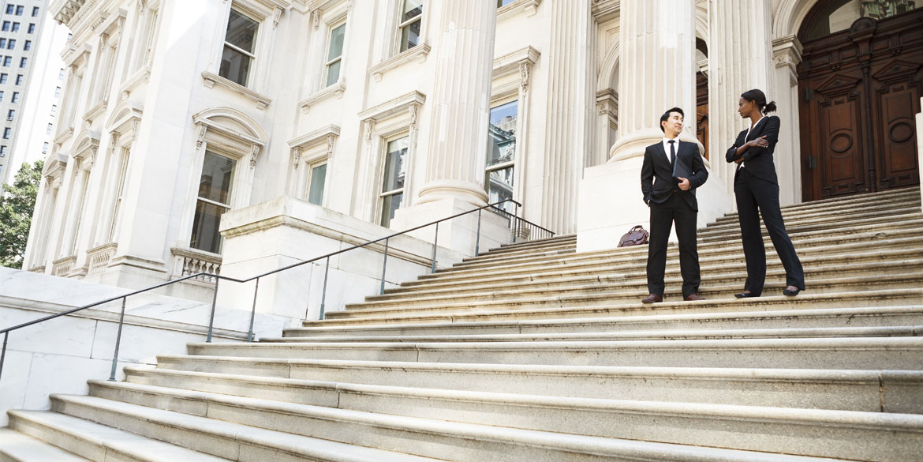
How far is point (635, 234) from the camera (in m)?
8.633
